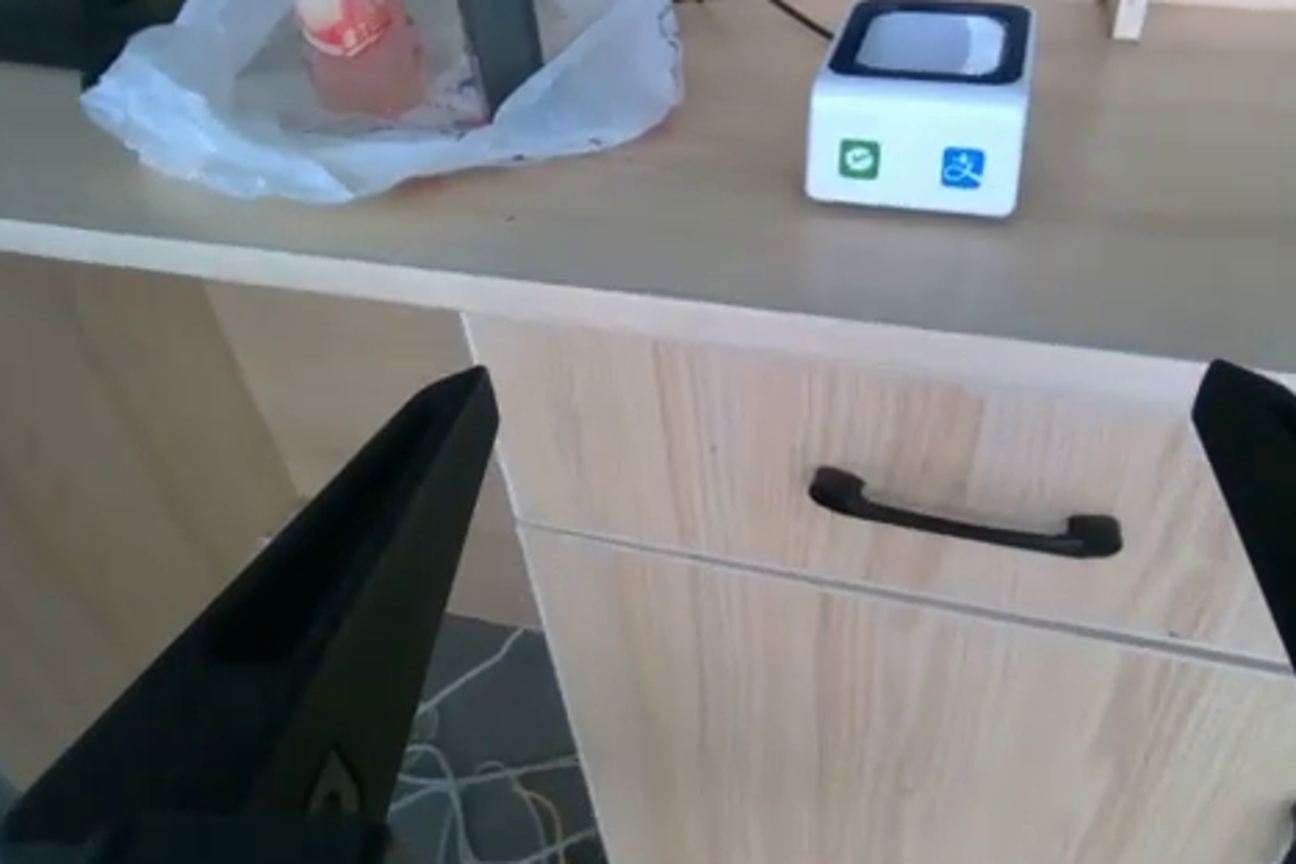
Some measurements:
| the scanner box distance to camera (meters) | 0.389 |
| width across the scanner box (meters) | 0.092 |
